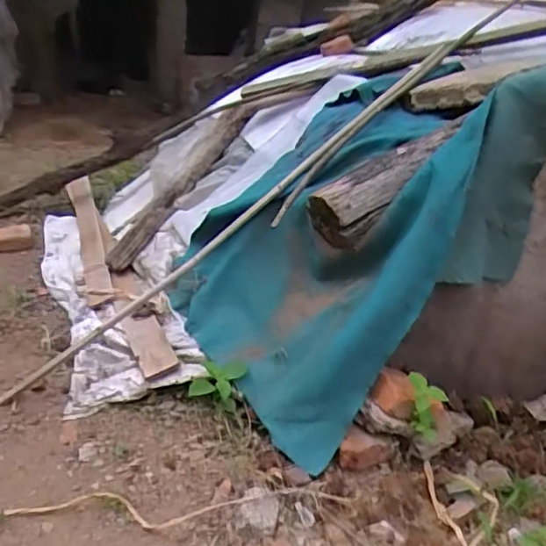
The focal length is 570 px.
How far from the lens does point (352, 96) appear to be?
152.6 cm

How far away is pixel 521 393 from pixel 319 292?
0.550 m

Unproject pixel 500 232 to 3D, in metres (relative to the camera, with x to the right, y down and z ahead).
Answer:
(0.449, -0.080, 1.129)

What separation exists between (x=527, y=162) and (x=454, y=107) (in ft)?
0.985

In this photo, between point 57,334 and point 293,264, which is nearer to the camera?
point 293,264

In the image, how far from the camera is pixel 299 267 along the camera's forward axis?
135.6 cm

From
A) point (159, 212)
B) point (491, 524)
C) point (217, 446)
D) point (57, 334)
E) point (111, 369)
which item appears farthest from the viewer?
point (159, 212)

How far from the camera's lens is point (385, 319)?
1100mm

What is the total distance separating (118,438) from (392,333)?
0.595m

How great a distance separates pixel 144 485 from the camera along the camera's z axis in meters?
1.074

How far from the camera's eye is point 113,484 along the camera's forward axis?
1.076m

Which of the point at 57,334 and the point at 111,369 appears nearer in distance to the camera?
the point at 111,369

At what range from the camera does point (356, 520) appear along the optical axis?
1031mm

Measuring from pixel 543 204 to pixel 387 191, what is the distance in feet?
1.033

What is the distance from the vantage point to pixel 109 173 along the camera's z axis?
8.165ft

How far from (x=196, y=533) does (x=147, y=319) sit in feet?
1.912

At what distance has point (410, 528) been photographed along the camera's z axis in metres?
1.018

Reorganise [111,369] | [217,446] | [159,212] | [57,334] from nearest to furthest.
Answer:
[217,446]
[111,369]
[57,334]
[159,212]

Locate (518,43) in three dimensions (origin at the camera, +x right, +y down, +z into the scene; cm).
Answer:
(65.2, -61.0, 152.1)

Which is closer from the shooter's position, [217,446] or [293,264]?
[217,446]

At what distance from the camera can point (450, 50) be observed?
60.18 inches

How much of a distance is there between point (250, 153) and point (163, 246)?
36.8 cm

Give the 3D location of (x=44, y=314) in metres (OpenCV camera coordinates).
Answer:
(-0.639, 0.116, 1.599)
